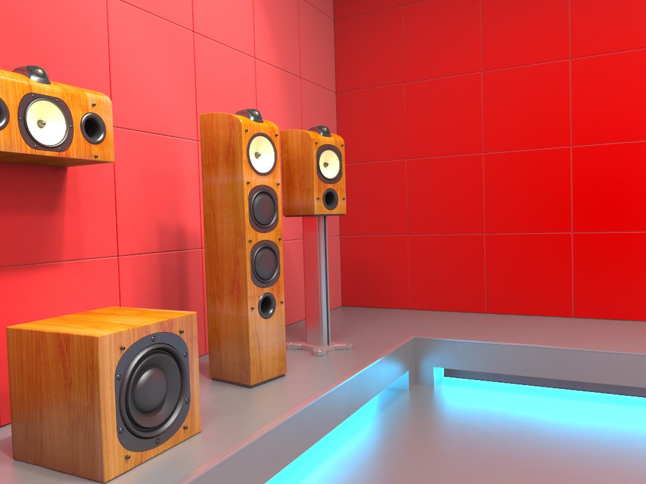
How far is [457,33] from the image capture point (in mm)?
3499

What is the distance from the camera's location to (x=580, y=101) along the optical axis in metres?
3.20

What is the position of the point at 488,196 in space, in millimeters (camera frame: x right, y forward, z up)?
(1025, 3464, 279)

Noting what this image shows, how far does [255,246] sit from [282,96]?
1.46 meters

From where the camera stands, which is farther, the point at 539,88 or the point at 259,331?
the point at 539,88

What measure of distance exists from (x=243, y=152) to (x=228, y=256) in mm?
396

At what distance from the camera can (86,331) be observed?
139 cm

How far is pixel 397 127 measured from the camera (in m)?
3.71

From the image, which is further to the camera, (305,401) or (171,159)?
(171,159)

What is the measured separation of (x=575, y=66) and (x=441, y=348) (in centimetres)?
180

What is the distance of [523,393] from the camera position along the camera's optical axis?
2705 mm

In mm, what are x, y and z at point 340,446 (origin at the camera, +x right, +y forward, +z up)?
(66, 2141, -783)

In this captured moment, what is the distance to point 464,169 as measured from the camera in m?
3.52

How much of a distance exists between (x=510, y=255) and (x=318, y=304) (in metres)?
1.42

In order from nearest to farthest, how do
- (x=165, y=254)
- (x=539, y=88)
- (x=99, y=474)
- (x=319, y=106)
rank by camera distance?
(x=99, y=474), (x=165, y=254), (x=539, y=88), (x=319, y=106)

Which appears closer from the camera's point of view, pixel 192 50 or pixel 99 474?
pixel 99 474

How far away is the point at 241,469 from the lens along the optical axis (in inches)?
60.6

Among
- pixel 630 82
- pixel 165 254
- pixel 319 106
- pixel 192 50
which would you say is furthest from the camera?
pixel 319 106

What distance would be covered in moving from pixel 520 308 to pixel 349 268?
1.16m

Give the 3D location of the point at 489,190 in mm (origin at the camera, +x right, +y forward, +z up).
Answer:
(1028, 3460, 318)

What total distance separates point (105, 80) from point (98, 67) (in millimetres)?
50

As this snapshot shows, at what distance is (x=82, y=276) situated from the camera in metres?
2.02

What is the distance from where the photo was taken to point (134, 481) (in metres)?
1.35
